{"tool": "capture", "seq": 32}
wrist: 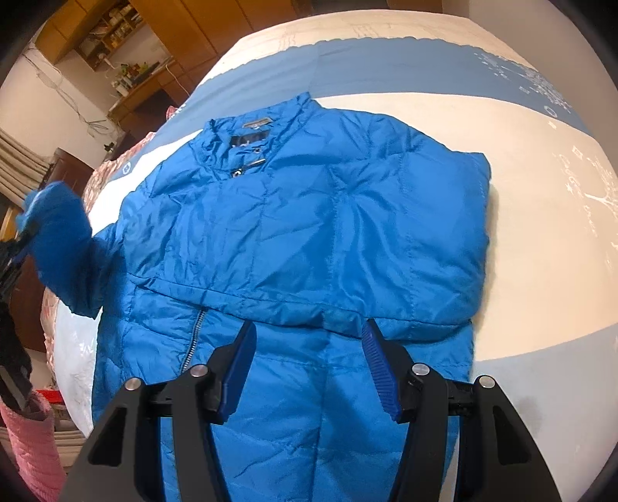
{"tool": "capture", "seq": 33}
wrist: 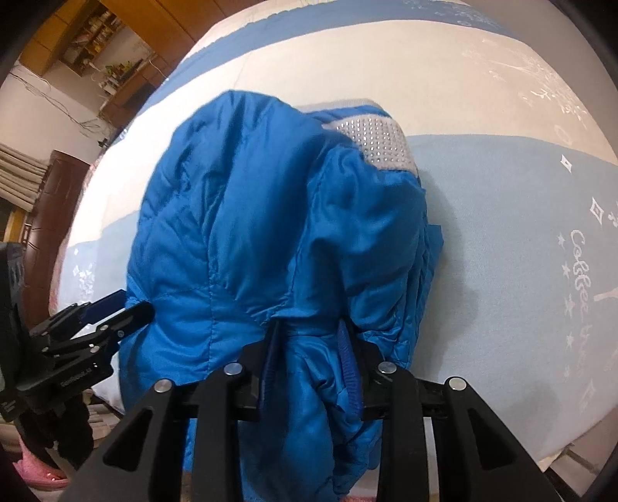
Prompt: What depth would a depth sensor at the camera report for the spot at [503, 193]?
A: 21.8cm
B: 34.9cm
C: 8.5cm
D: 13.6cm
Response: D

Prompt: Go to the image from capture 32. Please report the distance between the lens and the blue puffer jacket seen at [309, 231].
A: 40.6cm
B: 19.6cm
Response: B

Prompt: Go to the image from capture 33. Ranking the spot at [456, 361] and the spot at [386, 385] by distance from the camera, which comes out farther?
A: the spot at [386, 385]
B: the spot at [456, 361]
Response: B

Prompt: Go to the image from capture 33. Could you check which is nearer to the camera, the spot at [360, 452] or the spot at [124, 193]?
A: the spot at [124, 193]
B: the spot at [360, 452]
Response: B

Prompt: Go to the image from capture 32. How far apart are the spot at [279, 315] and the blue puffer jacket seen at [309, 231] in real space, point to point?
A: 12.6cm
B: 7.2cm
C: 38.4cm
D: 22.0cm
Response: B

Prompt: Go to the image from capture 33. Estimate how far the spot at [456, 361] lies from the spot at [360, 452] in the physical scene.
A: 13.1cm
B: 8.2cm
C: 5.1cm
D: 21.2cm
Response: B

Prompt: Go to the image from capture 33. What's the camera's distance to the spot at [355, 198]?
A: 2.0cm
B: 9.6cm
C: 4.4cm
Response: B

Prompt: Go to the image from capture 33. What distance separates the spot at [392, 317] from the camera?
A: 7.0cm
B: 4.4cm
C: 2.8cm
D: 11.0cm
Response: D

